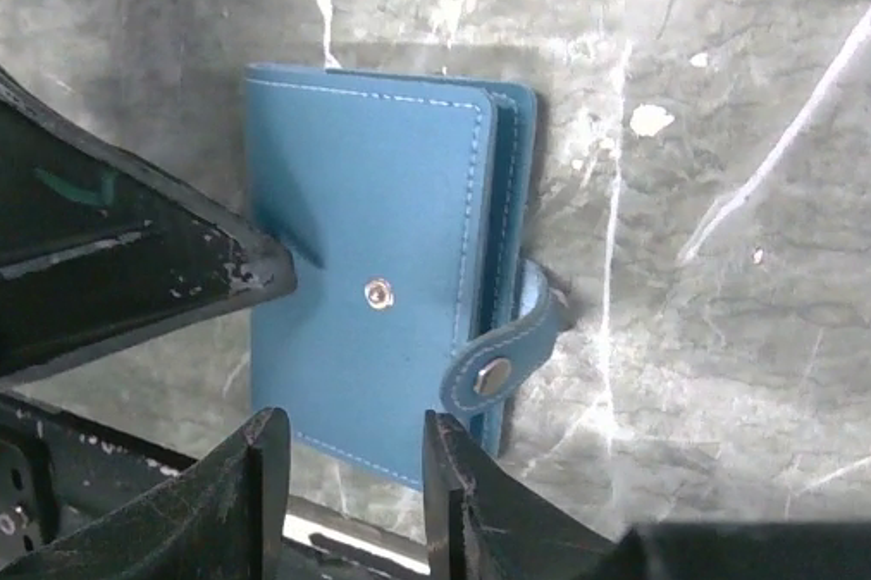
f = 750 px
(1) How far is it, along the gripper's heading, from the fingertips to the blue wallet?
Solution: ~0.042 meters
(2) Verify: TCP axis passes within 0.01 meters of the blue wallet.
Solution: nope
